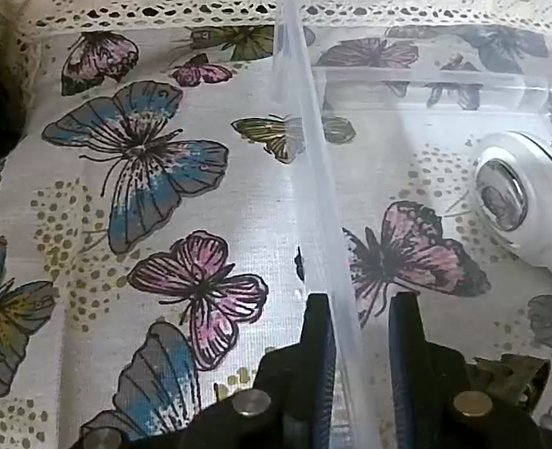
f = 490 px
true distance pixel column 227, row 34 to pixel column 135, row 256 - 13.7 centimetres
pixel column 229, row 352 distance from viewpoint - 17.0 centimetres
distance camera to the butterfly cloth located at column 142, row 165 - 21.6 centimetres
